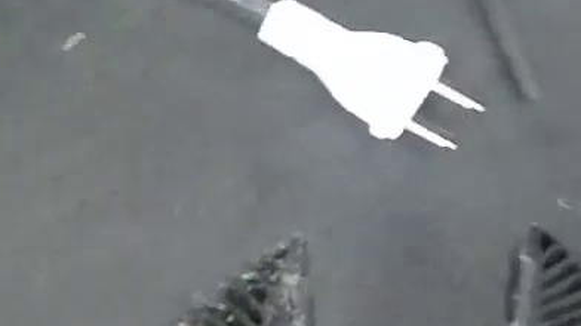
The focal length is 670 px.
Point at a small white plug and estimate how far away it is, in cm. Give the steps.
Pixel: (381, 74)
Endpoints: (357, 116), (382, 33)
Span in pixels = √((382 - 357)² + (116 - 33)²) = 87 px
True span ≈ 2.1 cm
Depth = focal length × true span / span in pixels = 670 × 2.1 / 87 = 16.2 cm
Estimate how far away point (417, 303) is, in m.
0.20
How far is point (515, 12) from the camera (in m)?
0.17
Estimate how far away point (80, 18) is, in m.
0.15
